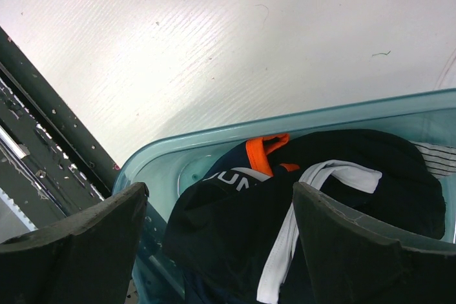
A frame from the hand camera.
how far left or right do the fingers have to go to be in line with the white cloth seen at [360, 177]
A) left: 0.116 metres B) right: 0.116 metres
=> B
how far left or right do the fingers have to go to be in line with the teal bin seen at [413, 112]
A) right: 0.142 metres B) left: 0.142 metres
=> A
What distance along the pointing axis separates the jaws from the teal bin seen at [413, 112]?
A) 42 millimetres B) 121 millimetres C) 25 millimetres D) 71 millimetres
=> D
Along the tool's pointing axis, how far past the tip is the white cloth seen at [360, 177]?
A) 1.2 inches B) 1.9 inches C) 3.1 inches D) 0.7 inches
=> B
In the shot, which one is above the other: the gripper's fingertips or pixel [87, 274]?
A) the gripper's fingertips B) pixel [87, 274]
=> A
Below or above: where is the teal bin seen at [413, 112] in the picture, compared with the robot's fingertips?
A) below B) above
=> B
